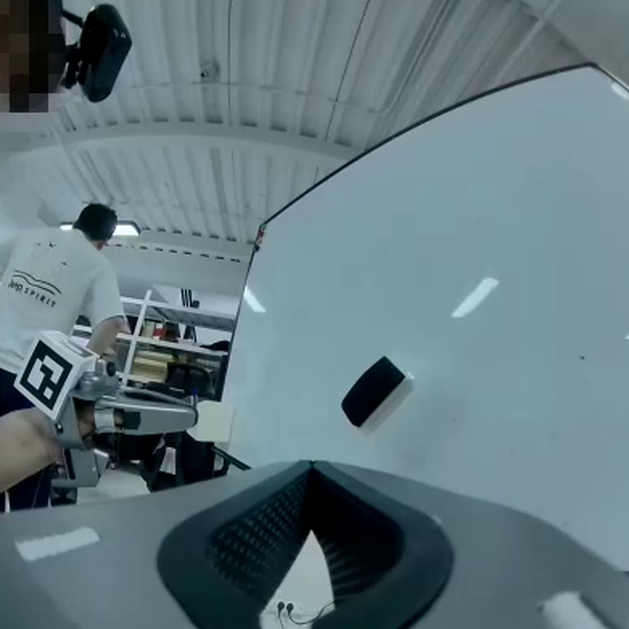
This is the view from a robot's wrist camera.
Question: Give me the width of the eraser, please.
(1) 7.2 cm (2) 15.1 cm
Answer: 1

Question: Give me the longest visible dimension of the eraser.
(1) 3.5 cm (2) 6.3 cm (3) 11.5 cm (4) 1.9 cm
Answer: 3

